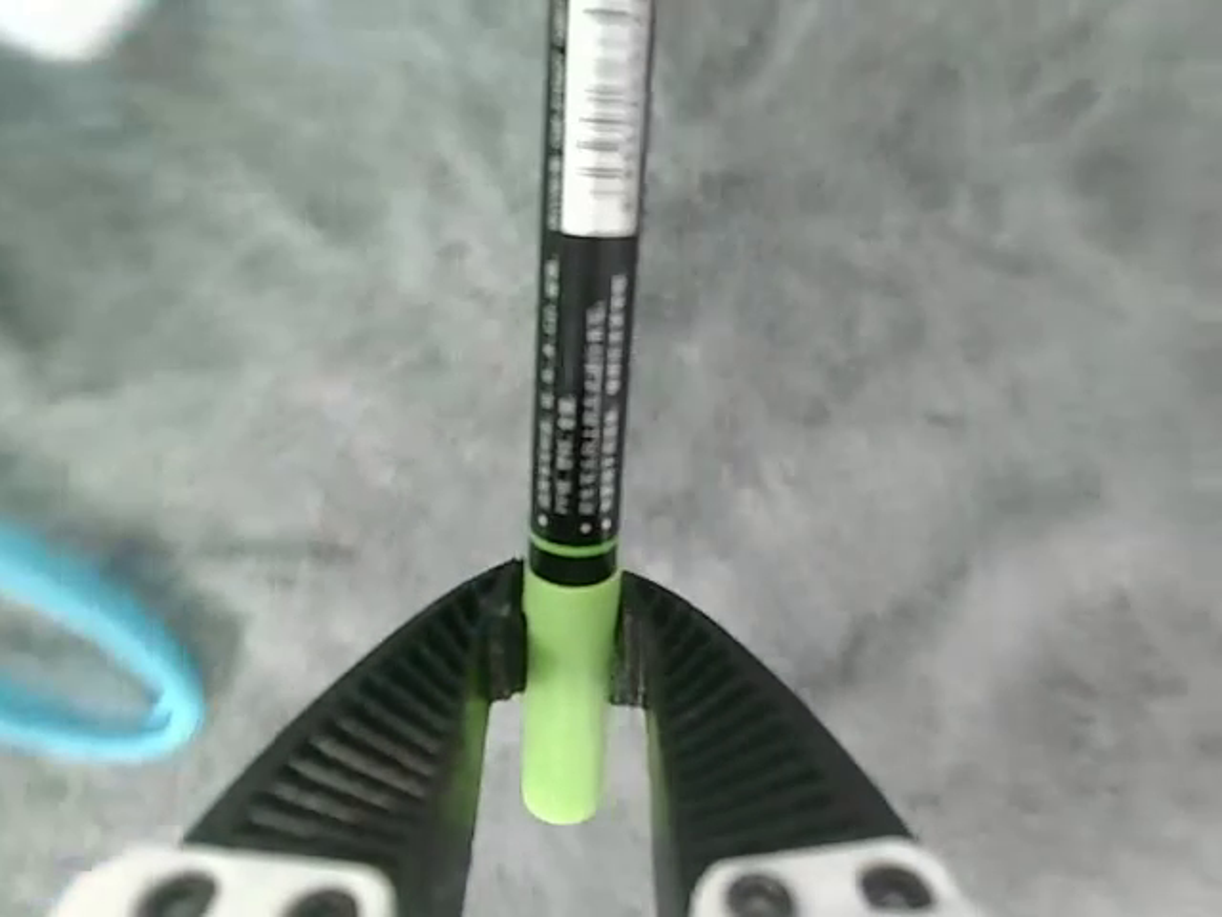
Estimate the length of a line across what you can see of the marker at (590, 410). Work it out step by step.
Real size ≈ 1.1 cm
Opposite edges: (534, 408), (625, 412)
Size in pixels = √((625 − 534)² + (412 − 408)²) = 91 px
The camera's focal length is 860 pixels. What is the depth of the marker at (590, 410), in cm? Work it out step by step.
Depth = focal length × real size / size in pixels = 860 × 1.1 / 91 = 10.4 cm
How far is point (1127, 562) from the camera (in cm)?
14.9
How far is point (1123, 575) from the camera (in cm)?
15.0
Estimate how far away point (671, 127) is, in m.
0.116
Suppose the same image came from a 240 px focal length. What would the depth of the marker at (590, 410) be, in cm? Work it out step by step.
Depth = focal length × real size / size in pixels = 240 × 1.1 / 91 = 2.9 cm
